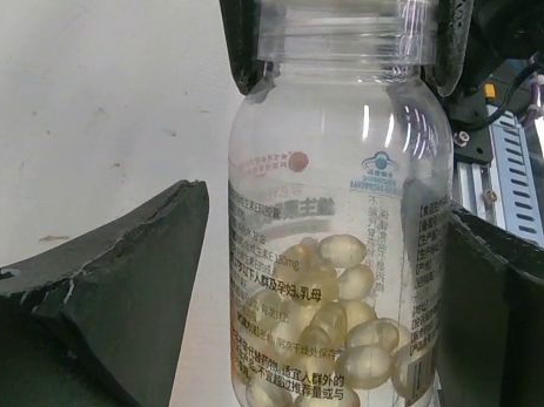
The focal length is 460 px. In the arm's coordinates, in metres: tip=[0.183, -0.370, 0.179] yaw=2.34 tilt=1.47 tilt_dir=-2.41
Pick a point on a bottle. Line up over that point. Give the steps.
Bottle: at (341, 137)
Spot straight below the gripper: (225, 304)
Gap right in the picture ~ -0.010 m (as if seen from straight overhead; perspective puts the point's pixel right of the landing spot)
Gap up in the picture ~ -0.016 m (as if seen from straight overhead; perspective puts the point's pixel above the landing spot)
Picture right, in the arm's axes = (cos(yaw), sin(yaw)) = (cos(2.34), sin(2.34)) = (-0.696, 0.718)
Picture up, in the arm's axes = (-sin(yaw), cos(yaw)) = (-0.718, -0.696)
Move = gap right * picture right + gap up * picture up = -0.010 * (-0.696, 0.718) + (-0.016) * (-0.718, -0.696) = (0.018, 0.004) m
Target = tip + move = (0.183, -0.370) + (0.018, 0.004) = (0.201, -0.366) m
Length of the move = sqrt(0.018**2 + 0.004**2) = 0.018 m
Already lined up (within 0.02 m)? 0.018 < 0.02, so yes
